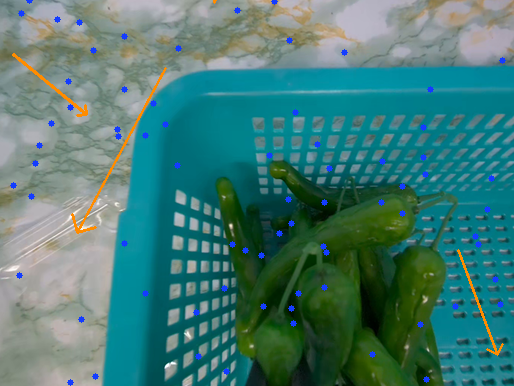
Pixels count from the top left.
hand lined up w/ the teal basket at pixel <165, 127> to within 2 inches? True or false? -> false
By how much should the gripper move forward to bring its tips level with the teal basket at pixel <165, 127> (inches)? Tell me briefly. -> About 2.3 inches along the axis.
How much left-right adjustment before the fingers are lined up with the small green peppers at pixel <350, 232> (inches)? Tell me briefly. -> For the small green peppers at pixel <350, 232>: 1.5 inches right.
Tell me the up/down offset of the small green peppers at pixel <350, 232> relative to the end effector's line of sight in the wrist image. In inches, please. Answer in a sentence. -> It's 1.1 inches up.
